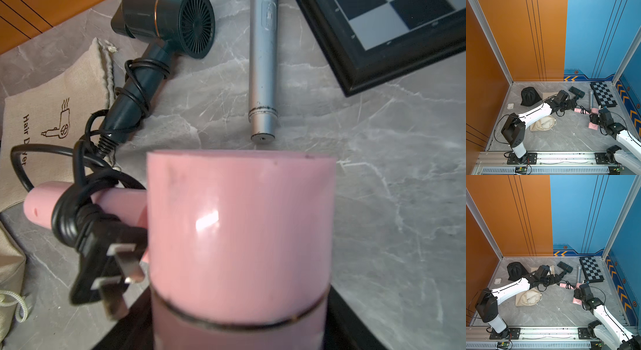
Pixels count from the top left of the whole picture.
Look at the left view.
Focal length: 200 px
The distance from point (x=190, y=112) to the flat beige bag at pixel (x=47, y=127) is 26.7 centimetres.
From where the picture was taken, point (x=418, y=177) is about 16.4 centimetres away.
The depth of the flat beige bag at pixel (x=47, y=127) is 33.7 centimetres.
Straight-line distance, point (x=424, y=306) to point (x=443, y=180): 9.4 centimetres.
